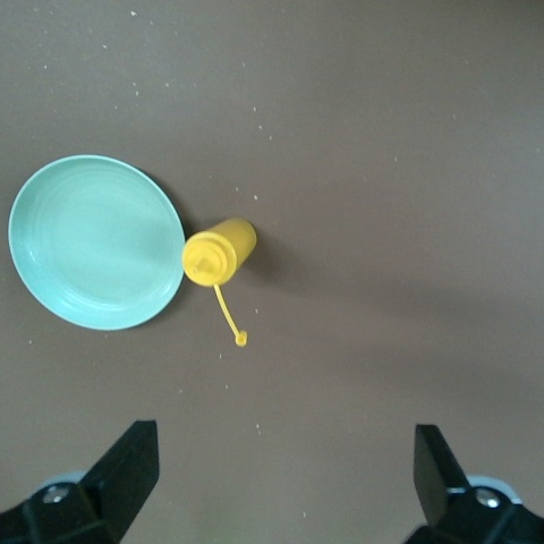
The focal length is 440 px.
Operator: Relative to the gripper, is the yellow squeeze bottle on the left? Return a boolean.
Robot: True
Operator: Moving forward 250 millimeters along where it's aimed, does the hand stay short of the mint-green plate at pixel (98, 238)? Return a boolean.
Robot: True
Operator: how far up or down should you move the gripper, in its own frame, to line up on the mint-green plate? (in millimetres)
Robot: 61 millimeters up.
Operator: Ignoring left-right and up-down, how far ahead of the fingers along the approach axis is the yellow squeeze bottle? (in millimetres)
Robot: 206 millimeters.
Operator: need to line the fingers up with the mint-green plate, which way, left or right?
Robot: Left.
